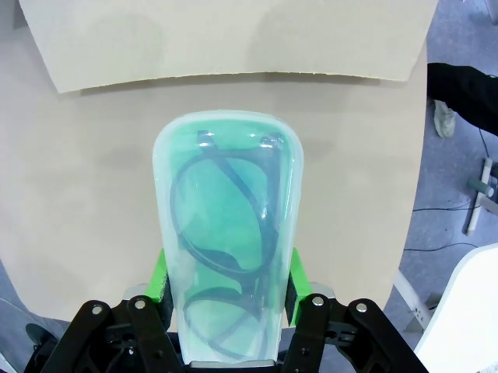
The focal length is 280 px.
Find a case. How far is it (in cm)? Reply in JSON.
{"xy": [225, 179], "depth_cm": 10.7}
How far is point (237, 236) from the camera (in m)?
0.114
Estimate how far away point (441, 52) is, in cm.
102.2
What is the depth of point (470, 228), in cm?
137.3
